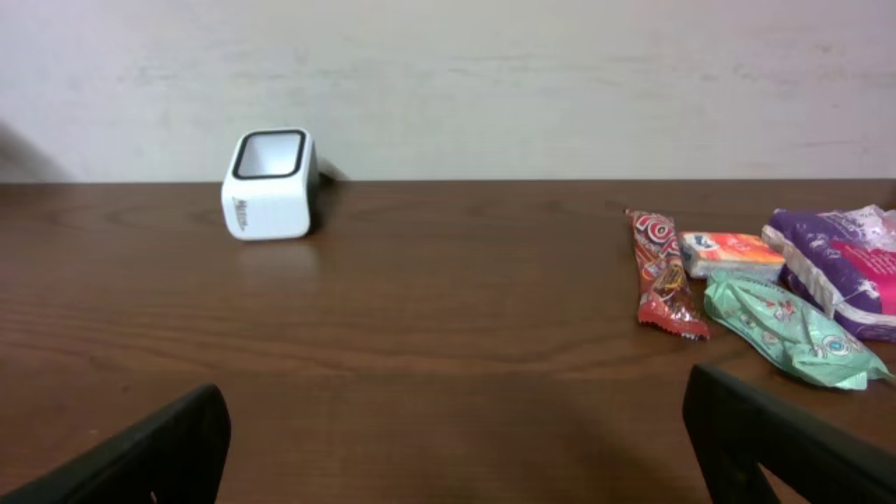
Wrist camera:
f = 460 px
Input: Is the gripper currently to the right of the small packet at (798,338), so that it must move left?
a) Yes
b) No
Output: b
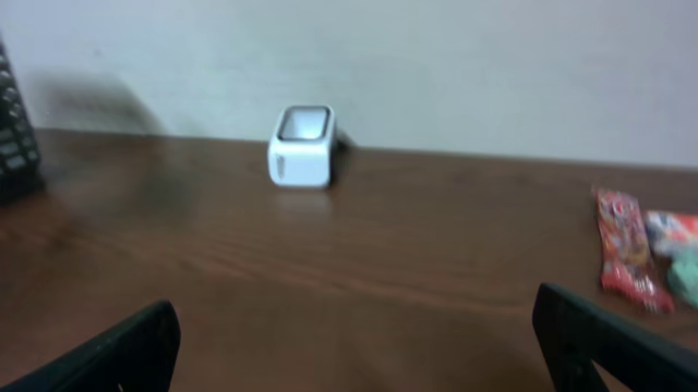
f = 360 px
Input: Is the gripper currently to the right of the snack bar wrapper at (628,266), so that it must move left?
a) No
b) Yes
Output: a
